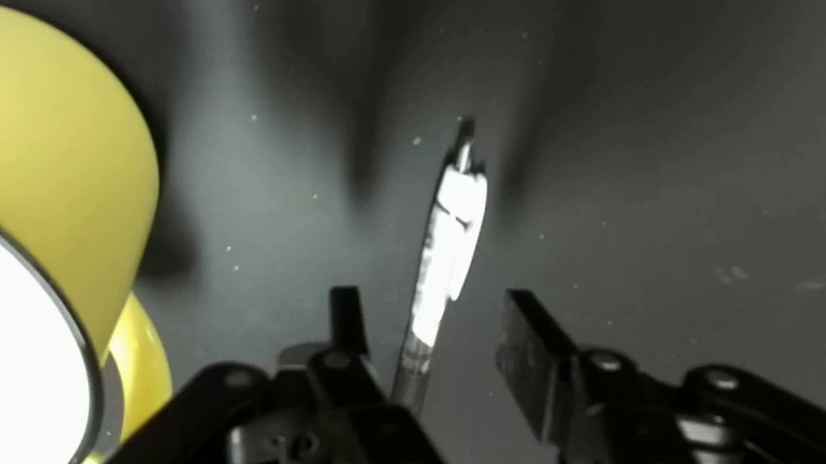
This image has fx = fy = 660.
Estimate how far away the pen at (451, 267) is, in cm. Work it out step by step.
Physical span: about 1.6 cm
Endpoints: (420, 260), (468, 271)
Span in pixels = sqrt((468 - 420)^2 + (271 - 260)^2) = 49 px
Depth = focal length * physical span / span in pixels = 660 * 1.6 / 49 = 21.6 cm
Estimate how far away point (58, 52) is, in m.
0.16
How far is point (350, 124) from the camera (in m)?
0.18
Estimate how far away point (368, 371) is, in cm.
12.5
